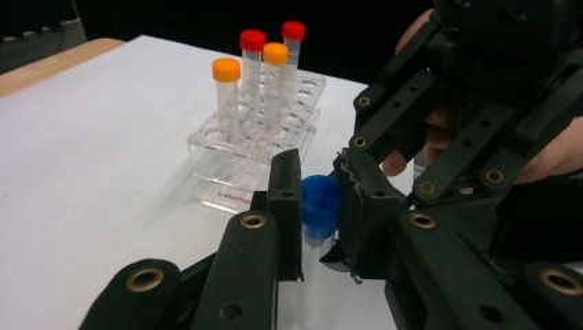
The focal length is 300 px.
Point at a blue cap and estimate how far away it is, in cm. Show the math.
Pixel: (321, 191)
Edge pixels: (320, 175), (320, 238)
Apparent size = 238 - 175 = 63 px
Real size ~ 2.2 cm
Distance from the camera = focal length * real size / apparent size = 300 * 2.2 / 63 = 10.5 cm
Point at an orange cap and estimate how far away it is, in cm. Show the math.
Pixel: (226, 65)
Edge pixels: (213, 70), (239, 70)
Apparent size = 239 - 213 = 26 px
Real size ~ 1.9 cm
Distance from the camera = focal length * real size / apparent size = 300 * 1.9 / 26 = 21.9 cm
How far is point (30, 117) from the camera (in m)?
0.344
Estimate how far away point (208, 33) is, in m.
1.051
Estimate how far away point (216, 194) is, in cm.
28.2
